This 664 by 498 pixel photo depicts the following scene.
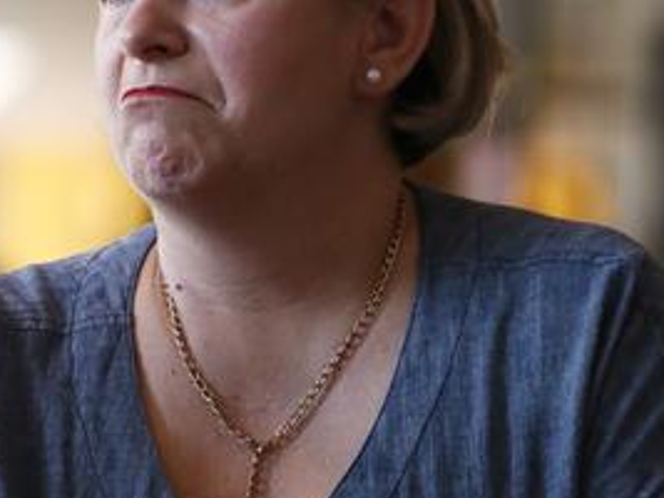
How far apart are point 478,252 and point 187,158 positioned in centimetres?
19

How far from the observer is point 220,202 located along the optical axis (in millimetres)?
3005

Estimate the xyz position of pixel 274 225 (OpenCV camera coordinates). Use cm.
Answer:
(-3, -1, 304)

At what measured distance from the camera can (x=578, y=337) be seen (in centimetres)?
292

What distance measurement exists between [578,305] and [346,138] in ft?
0.75

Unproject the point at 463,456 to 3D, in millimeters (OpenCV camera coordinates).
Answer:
(71, 111, 2885)

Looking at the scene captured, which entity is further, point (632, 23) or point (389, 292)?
point (632, 23)

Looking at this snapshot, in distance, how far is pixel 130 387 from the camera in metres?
3.00

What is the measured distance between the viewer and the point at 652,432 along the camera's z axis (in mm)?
2885

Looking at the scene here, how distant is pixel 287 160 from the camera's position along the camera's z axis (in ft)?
9.86

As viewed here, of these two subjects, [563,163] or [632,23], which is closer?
[632,23]

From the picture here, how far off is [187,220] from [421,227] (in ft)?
0.53

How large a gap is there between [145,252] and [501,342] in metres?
0.28

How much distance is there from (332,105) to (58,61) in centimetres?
2828

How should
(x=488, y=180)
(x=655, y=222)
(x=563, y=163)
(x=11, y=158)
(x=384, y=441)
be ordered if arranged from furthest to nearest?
(x=11, y=158) > (x=563, y=163) > (x=655, y=222) > (x=488, y=180) > (x=384, y=441)

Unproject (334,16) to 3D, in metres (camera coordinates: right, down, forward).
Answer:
(0.00, -0.13, 3.04)

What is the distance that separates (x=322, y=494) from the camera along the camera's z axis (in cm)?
289

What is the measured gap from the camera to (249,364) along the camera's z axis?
303cm

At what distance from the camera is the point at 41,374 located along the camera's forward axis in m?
3.01

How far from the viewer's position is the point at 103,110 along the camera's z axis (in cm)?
301

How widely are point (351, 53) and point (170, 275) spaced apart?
0.54 ft

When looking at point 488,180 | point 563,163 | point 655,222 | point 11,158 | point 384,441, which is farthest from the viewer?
point 11,158
